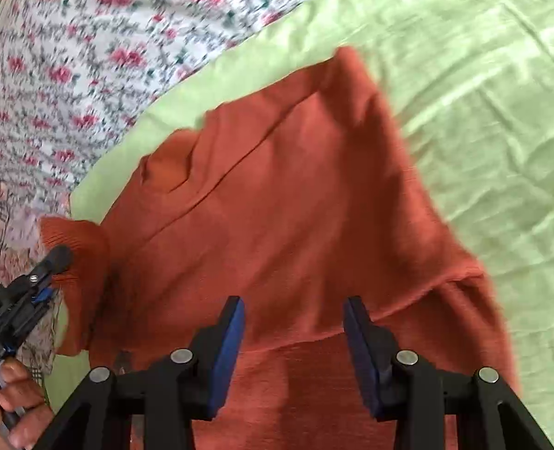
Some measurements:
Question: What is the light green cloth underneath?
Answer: The red-orange garment

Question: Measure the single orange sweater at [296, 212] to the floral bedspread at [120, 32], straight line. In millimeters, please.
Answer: around 346 millimeters

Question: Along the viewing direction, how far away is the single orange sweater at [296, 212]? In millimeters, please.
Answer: around 215 millimeters

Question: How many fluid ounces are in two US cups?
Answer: There are 16 US fluid ounces in two US cups.

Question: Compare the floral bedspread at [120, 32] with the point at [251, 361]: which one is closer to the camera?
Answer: the point at [251, 361]

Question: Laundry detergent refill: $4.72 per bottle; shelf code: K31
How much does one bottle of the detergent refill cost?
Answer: One bottle of the detergent refill costs $4.72.

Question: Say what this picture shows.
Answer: A red-orange garment is spread out on a light green cloth, with black gripper parts reaching in from the bottom and left edges.

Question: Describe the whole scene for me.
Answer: A red-orange garment lies partly folded on a pale green, wrinkled cloth. Fabric with a pink floral print fills the upper left. Black gripper fingers come in at the bottom, and another black tool and part of a hand are at the left edge.

